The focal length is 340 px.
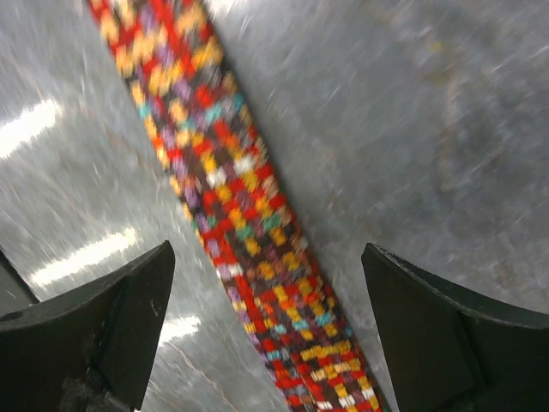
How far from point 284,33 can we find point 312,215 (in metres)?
0.08

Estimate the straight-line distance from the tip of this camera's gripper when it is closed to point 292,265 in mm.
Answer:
18

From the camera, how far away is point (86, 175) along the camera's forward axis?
0.565ft

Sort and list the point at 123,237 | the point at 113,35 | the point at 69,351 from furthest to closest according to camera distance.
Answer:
1. the point at 123,237
2. the point at 113,35
3. the point at 69,351

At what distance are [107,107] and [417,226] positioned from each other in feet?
0.51

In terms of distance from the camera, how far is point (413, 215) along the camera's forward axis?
0.15 meters

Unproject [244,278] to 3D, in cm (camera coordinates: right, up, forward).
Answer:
(-1.4, -3.7, 17.1)

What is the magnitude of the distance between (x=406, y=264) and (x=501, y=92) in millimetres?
81

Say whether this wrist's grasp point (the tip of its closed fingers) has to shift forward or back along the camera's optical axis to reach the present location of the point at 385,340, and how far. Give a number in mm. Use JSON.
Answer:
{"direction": "back", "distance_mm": 32}

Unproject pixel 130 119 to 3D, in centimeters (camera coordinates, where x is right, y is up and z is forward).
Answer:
(-6.7, 4.1, 15.8)

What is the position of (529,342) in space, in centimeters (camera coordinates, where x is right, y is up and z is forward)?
(4.0, -2.1, 5.2)

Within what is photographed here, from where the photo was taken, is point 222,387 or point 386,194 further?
point 222,387

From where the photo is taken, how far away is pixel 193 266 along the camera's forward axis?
0.18m

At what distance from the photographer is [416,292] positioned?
0.299ft

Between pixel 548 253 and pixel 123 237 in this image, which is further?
pixel 123 237

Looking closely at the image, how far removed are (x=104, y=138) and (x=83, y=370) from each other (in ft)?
0.40

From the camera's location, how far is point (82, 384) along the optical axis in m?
0.07

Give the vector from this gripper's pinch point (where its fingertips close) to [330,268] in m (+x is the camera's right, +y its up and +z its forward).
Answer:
(0.031, -0.010, 0.021)

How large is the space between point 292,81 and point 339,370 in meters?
0.15

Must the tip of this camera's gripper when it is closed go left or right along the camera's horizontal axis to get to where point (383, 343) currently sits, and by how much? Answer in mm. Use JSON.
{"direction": "right", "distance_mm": 41}

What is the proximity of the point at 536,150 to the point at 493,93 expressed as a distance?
0.03 meters

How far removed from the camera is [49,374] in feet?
0.21

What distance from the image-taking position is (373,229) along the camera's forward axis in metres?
0.16

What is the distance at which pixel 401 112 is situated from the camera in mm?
140

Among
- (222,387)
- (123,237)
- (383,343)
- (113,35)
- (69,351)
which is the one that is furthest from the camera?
(222,387)

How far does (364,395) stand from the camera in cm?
18.5

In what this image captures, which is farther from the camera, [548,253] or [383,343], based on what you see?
[548,253]
